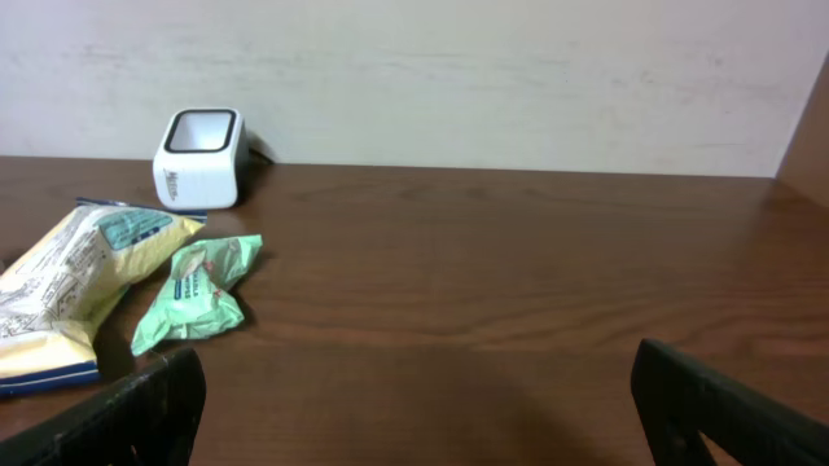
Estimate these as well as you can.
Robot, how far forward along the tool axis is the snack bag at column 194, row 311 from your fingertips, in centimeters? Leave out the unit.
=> 18
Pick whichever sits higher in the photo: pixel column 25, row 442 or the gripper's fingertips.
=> the gripper's fingertips
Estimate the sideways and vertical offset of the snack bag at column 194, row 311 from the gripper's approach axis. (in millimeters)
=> 157 left and 107 down
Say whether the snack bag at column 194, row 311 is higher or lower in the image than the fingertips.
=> higher
